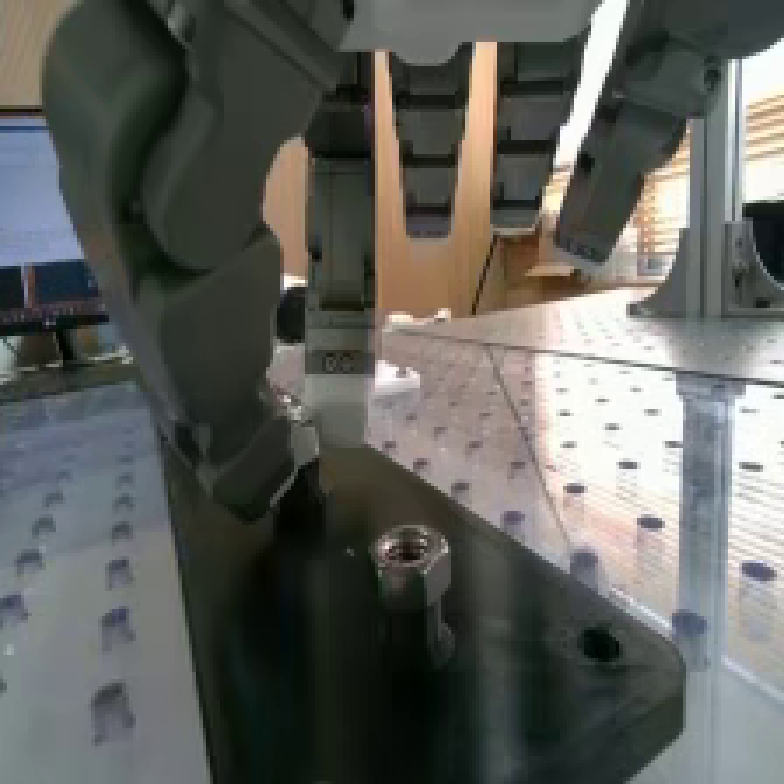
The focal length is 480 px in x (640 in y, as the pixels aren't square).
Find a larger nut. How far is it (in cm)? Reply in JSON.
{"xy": [411, 565], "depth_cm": 7.4}
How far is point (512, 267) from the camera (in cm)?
342.1
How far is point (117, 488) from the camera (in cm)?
18.8
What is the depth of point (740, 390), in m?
0.218
